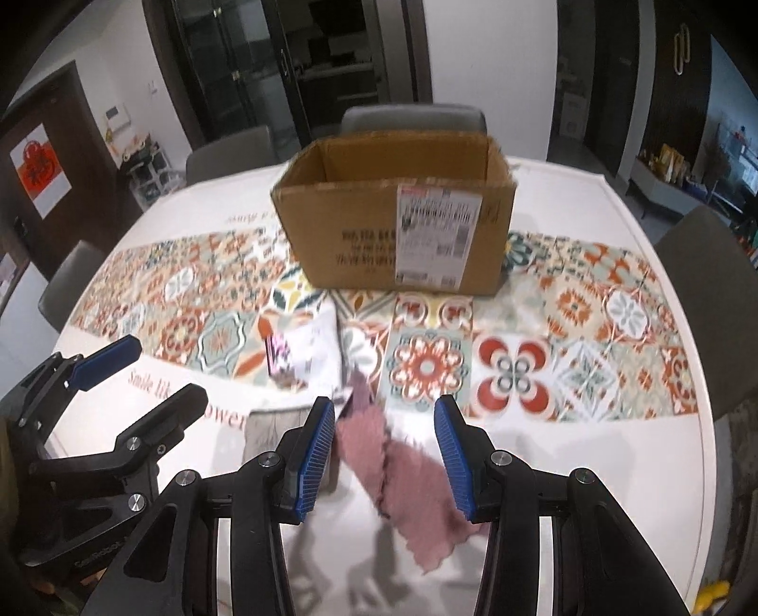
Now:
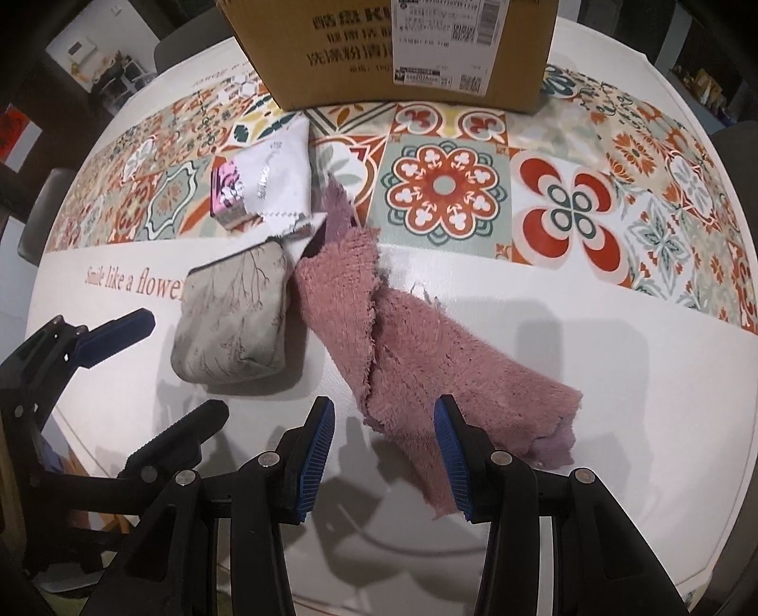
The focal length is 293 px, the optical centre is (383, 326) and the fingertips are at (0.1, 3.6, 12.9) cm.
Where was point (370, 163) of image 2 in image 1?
[378, 349]
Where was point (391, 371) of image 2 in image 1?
[394, 486]
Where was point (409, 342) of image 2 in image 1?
[404, 470]
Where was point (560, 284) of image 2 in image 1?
[501, 428]
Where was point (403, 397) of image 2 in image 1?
[401, 500]
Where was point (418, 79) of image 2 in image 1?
[412, 279]
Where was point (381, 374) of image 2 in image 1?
[388, 488]
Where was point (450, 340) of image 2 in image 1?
[429, 468]
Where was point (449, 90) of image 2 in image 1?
[434, 287]
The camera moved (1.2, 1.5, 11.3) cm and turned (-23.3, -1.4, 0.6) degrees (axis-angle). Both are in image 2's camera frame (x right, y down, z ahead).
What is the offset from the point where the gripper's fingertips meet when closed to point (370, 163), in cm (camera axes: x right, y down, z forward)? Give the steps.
In image 1: (378, 349)
Lens distortion: too large to triangulate
Depth ≈ 18.7 cm
Right of the camera ≈ -1.0 cm
Down from the camera ≈ -11.7 cm
From the fingertips = (right, down, depth) − fingertips = (-1.0, -11.7, 18.7) − (0.1, 3.6, 12.9) = (-1.1, -15.3, 5.8) cm
Would the fingertips close on that exact spot? no
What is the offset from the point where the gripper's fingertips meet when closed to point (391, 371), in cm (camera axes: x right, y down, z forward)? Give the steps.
In image 1: (394, 486)
Lens distortion: too large to triangulate
Depth ≈ 14.2 cm
Right of the camera = (x − centre x) × depth ÷ focal length = (391 − 383) × 14.2 ÷ 293 = 0.4 cm
Down from the camera = (y − centre y) × depth ÷ focal length = (371 − 326) × 14.2 ÷ 293 = 2.2 cm
From the fingertips = (right, down, depth) − fingertips = (0.4, 2.2, 14.2) − (0.1, 3.6, 12.9) = (0.3, -1.4, 1.3) cm
Would the fingertips close on that exact spot? no
